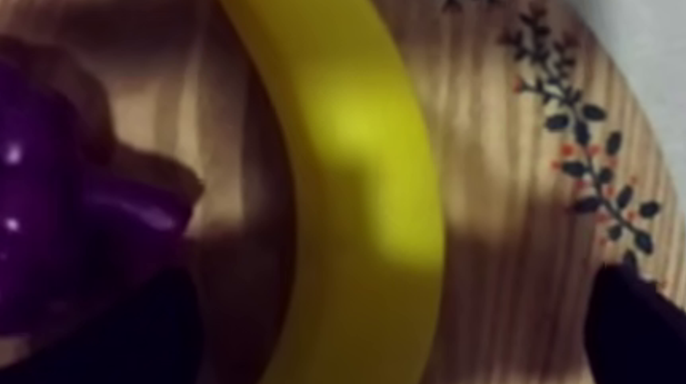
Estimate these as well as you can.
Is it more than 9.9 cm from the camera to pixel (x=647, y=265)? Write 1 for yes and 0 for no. 1
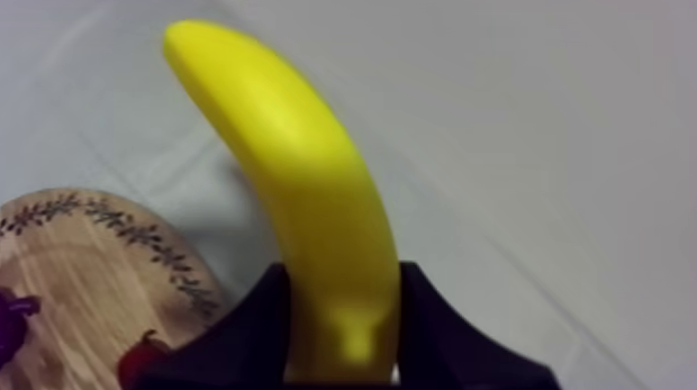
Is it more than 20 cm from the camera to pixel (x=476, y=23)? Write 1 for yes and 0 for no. 1
